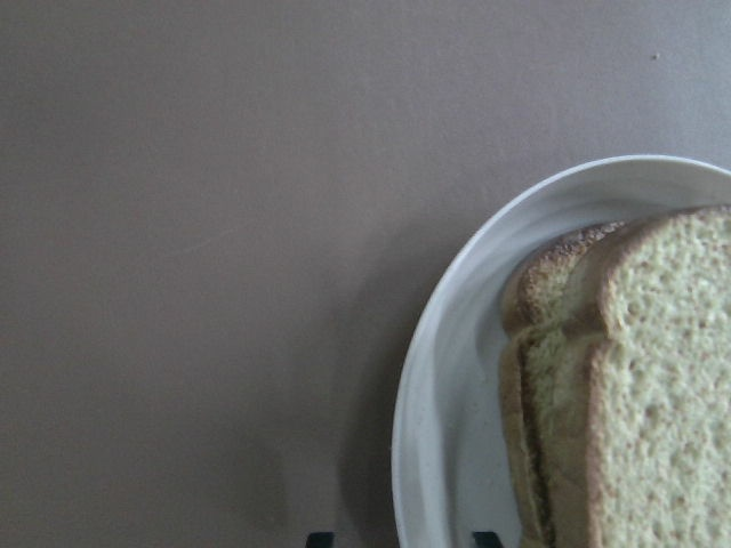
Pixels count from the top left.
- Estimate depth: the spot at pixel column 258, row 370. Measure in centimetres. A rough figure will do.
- Approx. 18 centimetres
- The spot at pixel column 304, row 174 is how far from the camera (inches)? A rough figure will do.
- Approx. 7 inches
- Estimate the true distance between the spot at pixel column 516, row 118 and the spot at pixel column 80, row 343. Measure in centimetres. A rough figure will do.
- Approx. 18 centimetres
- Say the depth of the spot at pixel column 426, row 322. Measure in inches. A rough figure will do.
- Approx. 6 inches
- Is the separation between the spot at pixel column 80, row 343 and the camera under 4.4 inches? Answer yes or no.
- No
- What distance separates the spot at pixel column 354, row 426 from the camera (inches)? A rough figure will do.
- Approx. 7 inches
